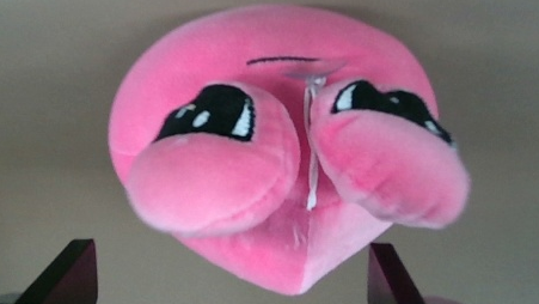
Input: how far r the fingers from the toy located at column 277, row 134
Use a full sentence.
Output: Distance from the claw tips to the toy located at column 277, row 134 is estimated at 5 cm.
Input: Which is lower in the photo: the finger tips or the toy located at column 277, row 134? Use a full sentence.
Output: In the photo, the finger tips appear lower than the toy located at column 277, row 134.
